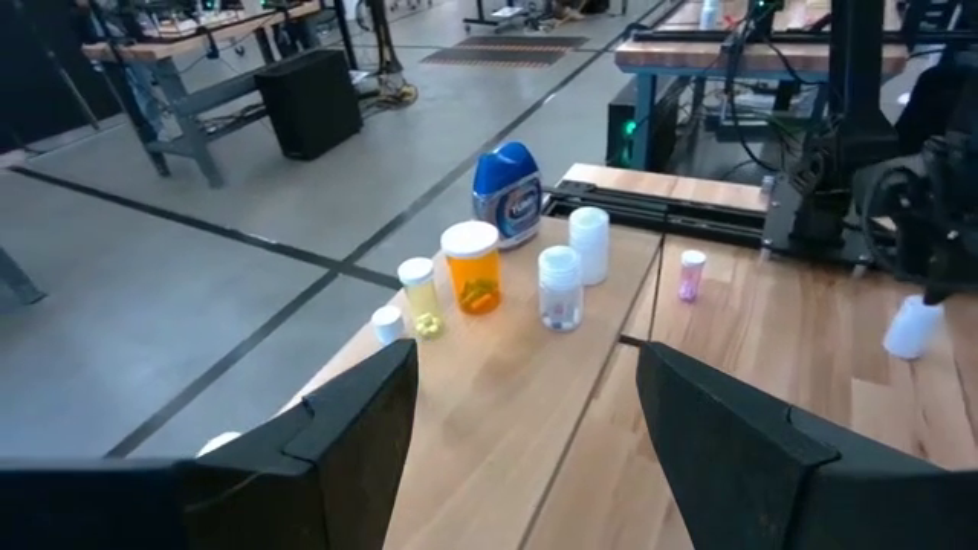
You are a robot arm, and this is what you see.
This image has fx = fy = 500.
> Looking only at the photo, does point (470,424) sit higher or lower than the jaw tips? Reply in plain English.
In the photo, point (470,424) appears lower than the jaw tips.
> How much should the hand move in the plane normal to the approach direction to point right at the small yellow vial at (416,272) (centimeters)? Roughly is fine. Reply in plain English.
In the gripper's own frame, pointing the fingers straight at the small yellow vial at (416,272) calls for a shift of 7 cm to the left and 7 cm down.
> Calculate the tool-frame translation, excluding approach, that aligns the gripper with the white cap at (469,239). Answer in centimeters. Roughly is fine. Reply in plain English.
The sideways and vertical offset from the gripper's axis to the white cap at (469,239) is 3 cm to the left and 5 cm down.
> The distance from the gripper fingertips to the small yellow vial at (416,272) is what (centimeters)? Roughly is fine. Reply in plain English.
The distance separating the small yellow vial at (416,272) from the fingertips is 27 cm.
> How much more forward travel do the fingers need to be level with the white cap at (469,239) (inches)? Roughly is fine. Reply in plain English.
The forward offset of the white cap at (469,239) from the gripper's fingertips along the tool axis is 11 in.
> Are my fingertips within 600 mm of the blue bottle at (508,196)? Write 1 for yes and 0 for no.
1
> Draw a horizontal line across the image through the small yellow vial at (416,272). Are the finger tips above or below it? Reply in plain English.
In the image, the finger tips are below the small yellow vial at (416,272).
